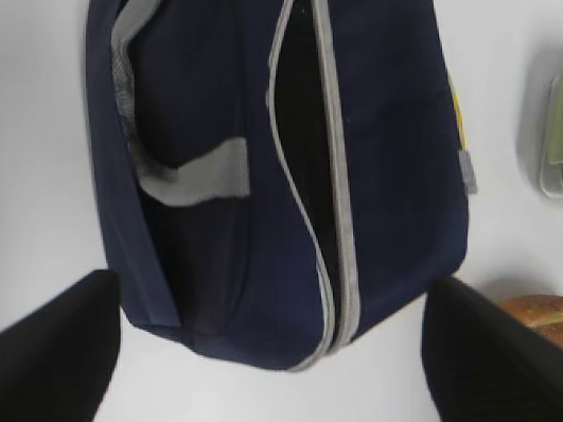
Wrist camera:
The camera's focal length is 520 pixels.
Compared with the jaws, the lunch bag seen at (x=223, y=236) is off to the left.
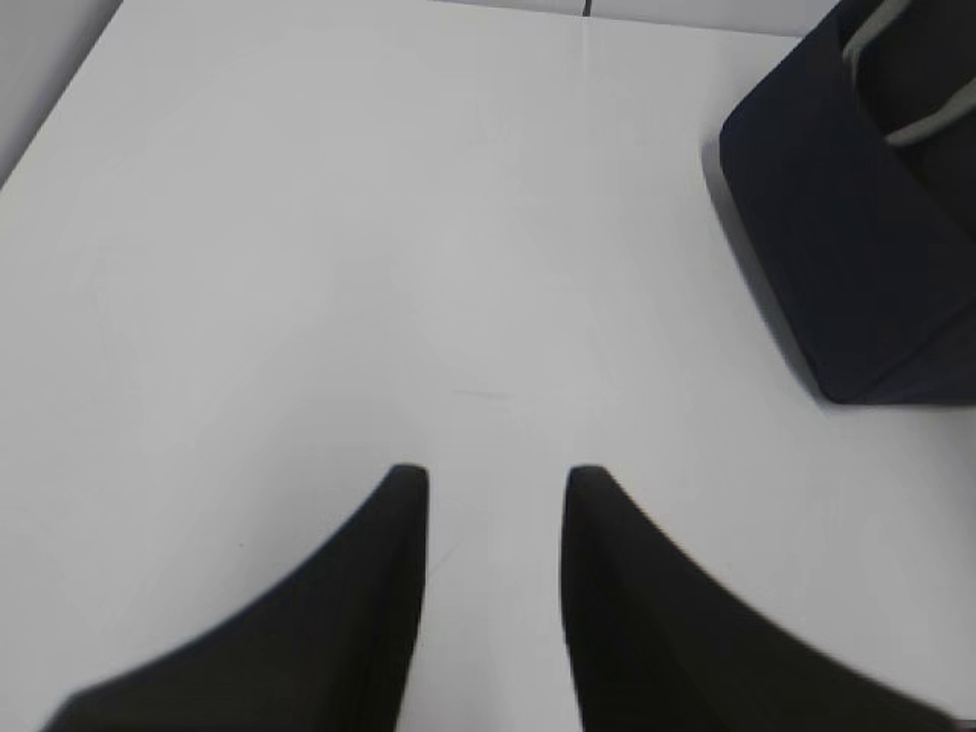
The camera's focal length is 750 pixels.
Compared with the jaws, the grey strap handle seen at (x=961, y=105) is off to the right.
